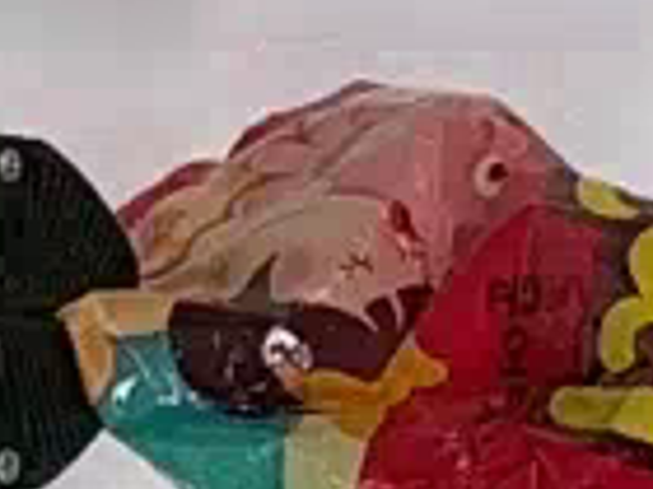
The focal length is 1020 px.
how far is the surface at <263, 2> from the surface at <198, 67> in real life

3.1 cm

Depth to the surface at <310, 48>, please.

35.6 cm

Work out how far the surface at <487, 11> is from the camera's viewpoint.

39.3 cm

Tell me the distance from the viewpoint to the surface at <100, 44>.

31.9 cm

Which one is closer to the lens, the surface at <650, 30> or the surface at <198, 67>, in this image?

the surface at <198, 67>

